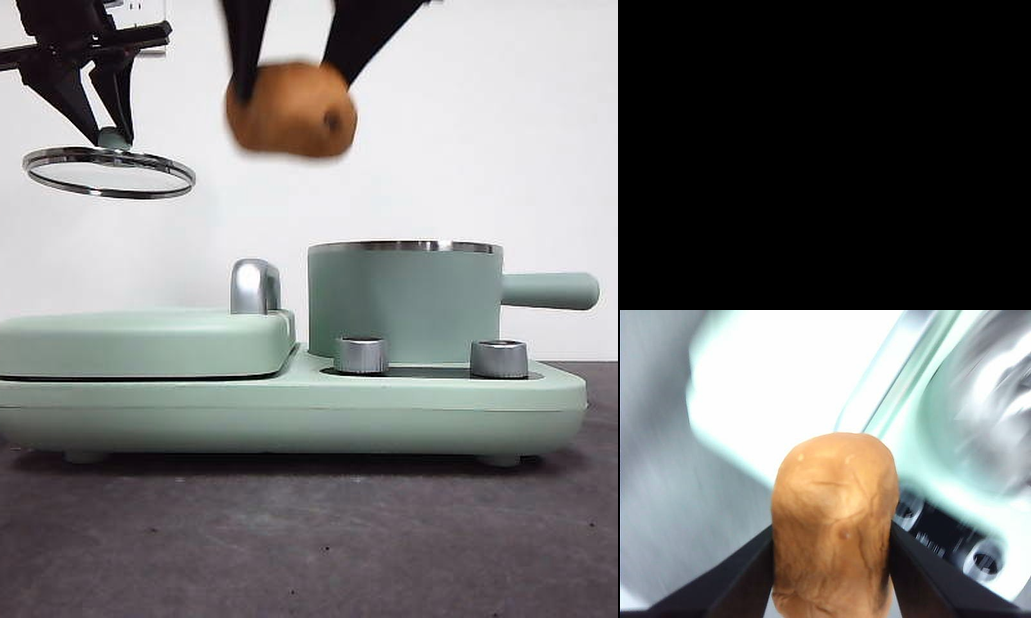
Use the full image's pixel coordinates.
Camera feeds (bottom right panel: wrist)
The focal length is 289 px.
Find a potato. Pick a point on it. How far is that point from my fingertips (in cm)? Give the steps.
Where the fingertips would meet: pixel (833, 532), depth ≈ 12.3 cm
Potato: pixel (835, 522), depth ≈ 9.3 cm
Forward = object depth - fingertip depth = 9.3 - 12.3 = -3.0 cm
Right of the fingertips ≈ 0.1 cm
Down from the fingertips ≈ -1.0 cm
Straight-line distance = √(forward² + right² + down²) = √((-3.0)² + 0.1² + (-1.0)²) = 3.2 cm
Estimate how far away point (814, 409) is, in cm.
24.9
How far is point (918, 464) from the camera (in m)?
0.275
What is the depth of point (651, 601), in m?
0.339
